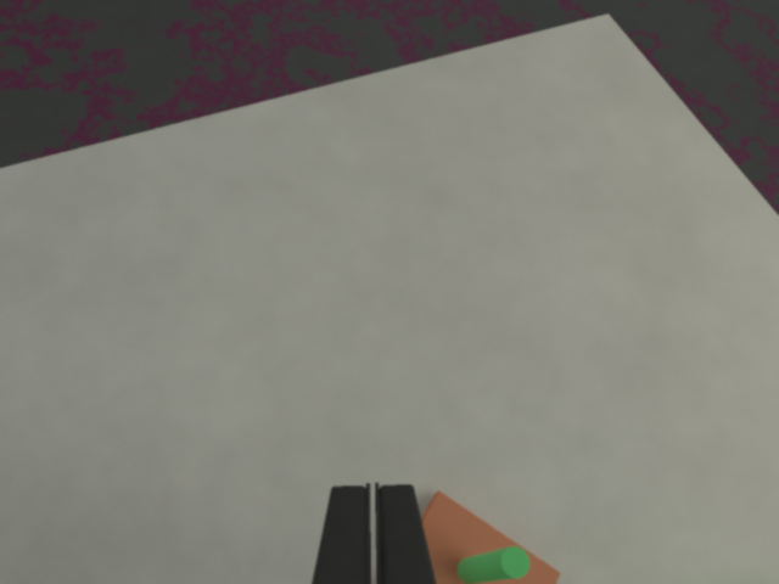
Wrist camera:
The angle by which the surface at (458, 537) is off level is 0°.
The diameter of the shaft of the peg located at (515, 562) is 0.01 metres.
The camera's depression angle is 62°.
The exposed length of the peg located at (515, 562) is 0.05 metres.
